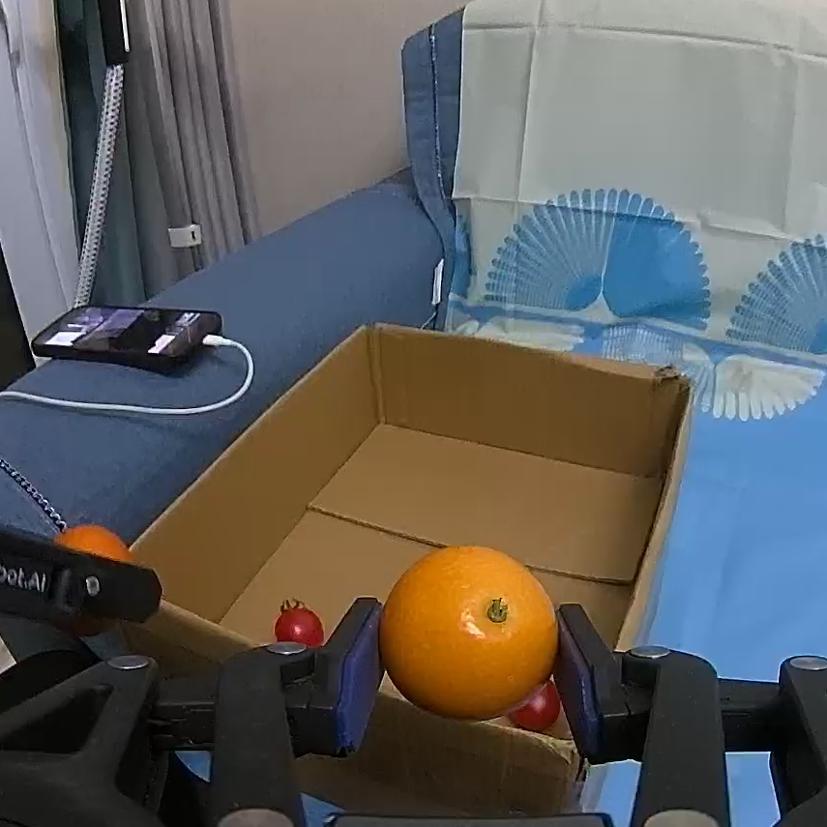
Input: Before the grasp: does the small orange fruit seen at <468, 623> fit within a 10 mm grip aperture? Reply YES or NO.
Output: NO
Input: What distance is the small red fruit seen at <296, 623> from the camera at? A rough figure will do.
Output: 444 mm
Input: How far is the small orange fruit seen at <468, 623> from me, looking through this camera? A rough figure will do.
Output: 119 mm
